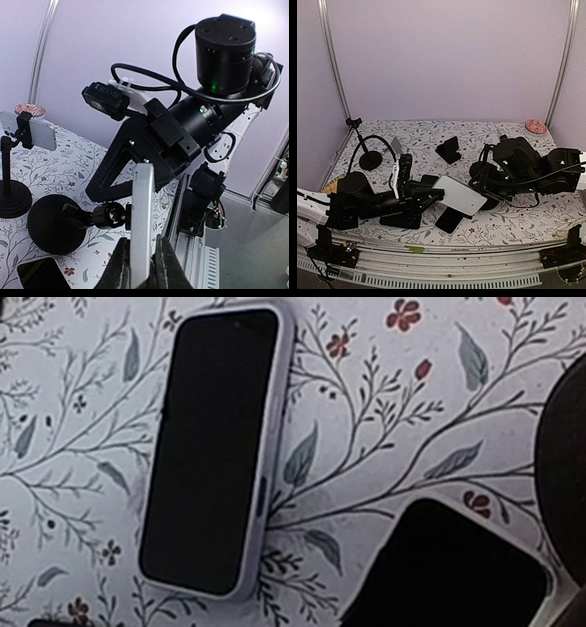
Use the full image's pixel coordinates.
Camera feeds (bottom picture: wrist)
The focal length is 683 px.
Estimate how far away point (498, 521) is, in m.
0.26
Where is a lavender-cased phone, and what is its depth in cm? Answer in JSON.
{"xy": [214, 446], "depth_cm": 33.7}
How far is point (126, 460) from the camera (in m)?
0.40
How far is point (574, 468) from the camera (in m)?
0.21
